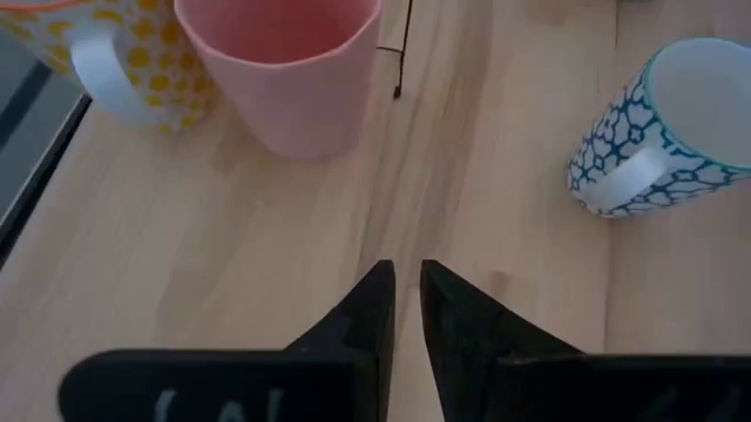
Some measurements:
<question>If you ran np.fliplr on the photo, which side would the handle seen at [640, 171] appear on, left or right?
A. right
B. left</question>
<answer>B</answer>
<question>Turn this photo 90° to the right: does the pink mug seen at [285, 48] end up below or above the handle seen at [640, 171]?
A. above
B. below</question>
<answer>A</answer>
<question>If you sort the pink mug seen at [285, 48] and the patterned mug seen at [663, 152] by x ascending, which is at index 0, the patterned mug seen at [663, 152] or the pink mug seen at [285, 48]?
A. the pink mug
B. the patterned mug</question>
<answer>A</answer>
